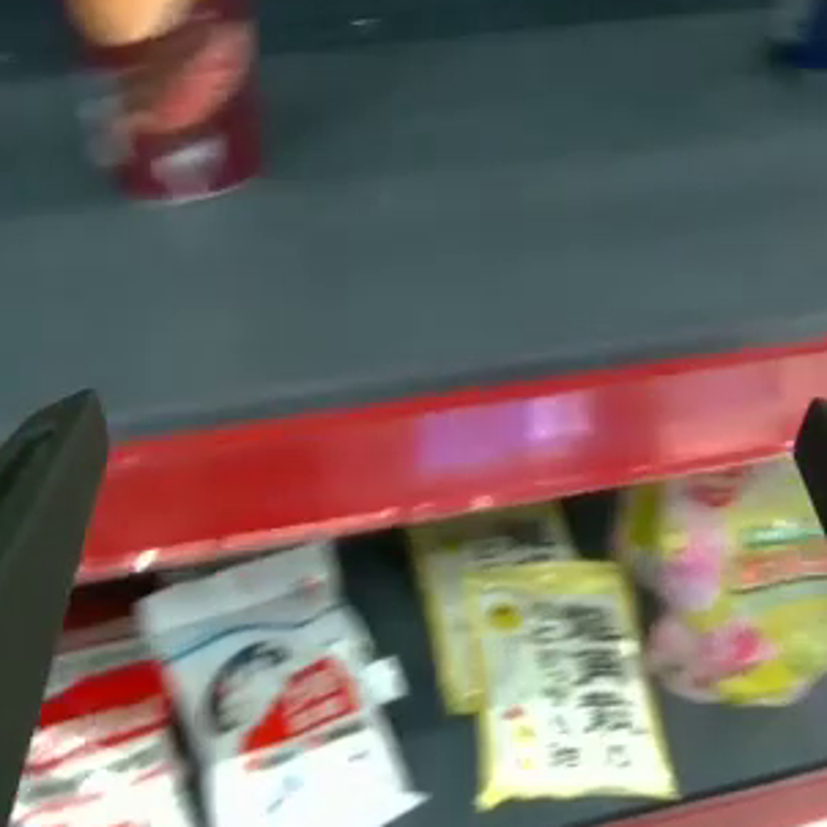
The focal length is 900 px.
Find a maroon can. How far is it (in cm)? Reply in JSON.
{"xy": [157, 9], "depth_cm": 31.9}
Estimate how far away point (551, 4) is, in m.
0.507
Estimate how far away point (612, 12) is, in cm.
51.7
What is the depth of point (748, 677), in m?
0.643
